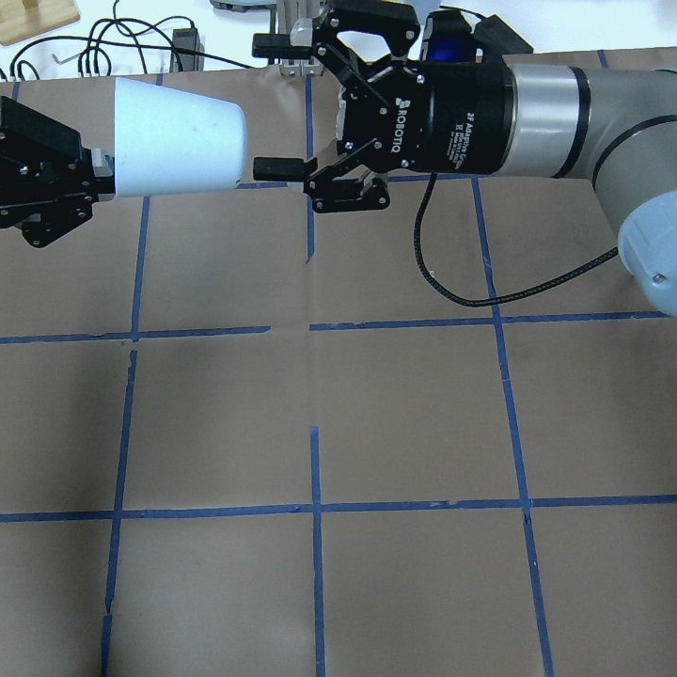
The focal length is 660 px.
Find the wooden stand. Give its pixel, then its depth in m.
(12, 21), 1.260 m
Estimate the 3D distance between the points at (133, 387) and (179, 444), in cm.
10.1
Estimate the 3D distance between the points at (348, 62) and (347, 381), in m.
0.49
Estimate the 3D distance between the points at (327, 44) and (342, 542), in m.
0.55
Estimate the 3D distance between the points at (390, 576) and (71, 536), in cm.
38.0
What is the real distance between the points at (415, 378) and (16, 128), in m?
0.57
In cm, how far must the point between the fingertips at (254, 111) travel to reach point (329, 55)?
6.9
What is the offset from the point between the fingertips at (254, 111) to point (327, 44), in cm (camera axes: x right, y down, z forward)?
4.9, -2.6, -4.6
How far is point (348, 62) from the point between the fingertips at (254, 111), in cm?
7.6
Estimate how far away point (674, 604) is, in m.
0.72
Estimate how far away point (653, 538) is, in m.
0.75
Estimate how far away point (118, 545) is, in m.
0.78
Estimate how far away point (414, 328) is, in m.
0.88
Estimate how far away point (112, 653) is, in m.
0.73
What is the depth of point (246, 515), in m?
0.78
